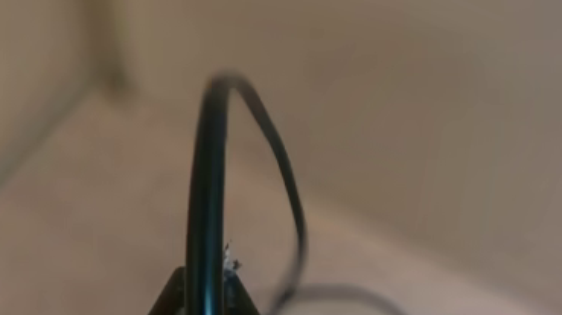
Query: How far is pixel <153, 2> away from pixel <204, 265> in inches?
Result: 14.4 inches
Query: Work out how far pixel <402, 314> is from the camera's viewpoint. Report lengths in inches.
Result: 16.8 inches
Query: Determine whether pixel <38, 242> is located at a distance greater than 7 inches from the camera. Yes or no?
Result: yes
